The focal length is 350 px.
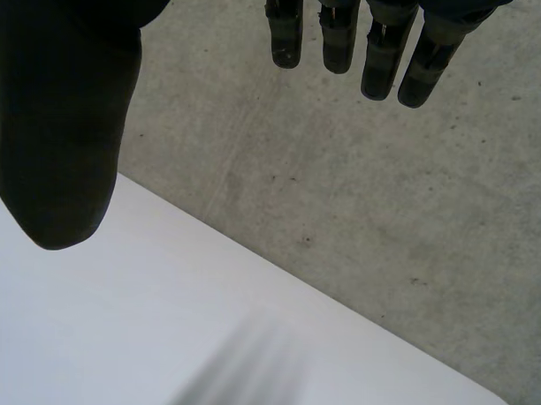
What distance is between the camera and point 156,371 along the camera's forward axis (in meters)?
0.334

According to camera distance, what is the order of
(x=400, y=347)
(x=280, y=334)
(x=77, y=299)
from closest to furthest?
(x=77, y=299) → (x=280, y=334) → (x=400, y=347)

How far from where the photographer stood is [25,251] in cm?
40.5

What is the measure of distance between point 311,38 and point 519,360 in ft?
2.164

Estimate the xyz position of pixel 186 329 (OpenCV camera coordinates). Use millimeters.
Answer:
(-98, 148, 406)

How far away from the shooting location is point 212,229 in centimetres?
71.4

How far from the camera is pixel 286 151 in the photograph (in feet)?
2.166

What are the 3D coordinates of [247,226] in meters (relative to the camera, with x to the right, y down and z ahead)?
(-0.045, 0.048, 0.703)

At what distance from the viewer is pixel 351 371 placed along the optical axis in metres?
0.474

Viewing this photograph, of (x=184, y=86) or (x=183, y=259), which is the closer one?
(x=183, y=259)

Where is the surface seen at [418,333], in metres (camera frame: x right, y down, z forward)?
(0.267, 0.237, 0.628)

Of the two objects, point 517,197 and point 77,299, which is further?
point 517,197

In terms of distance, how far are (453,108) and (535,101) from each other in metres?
0.113

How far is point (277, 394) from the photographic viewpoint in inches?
14.75

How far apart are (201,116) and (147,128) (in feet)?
0.436

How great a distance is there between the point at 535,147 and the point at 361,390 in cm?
45.1

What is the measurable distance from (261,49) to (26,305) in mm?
546

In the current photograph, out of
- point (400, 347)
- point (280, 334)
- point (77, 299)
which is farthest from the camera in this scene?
point (400, 347)

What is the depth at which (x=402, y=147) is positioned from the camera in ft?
1.960

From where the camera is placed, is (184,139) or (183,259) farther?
(184,139)

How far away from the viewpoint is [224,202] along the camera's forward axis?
0.713 m

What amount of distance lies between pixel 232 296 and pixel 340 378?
0.184 meters

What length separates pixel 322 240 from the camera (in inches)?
26.01
